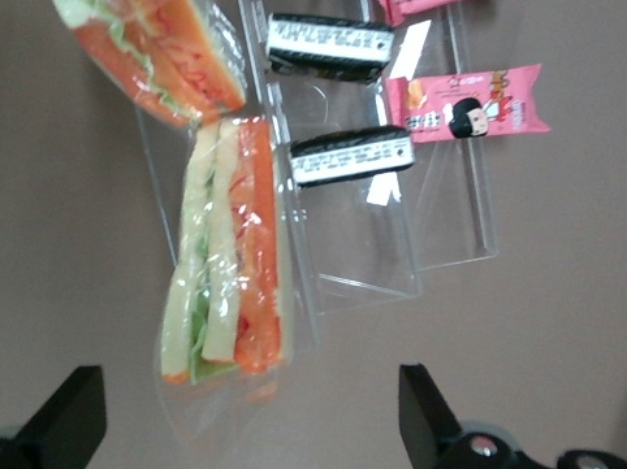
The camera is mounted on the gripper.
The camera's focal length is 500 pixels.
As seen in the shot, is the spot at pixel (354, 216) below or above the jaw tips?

Above

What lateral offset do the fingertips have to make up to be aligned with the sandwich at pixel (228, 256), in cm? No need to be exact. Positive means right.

-2

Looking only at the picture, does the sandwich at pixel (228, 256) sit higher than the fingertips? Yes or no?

Yes

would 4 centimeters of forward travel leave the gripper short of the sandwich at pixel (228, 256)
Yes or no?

Yes

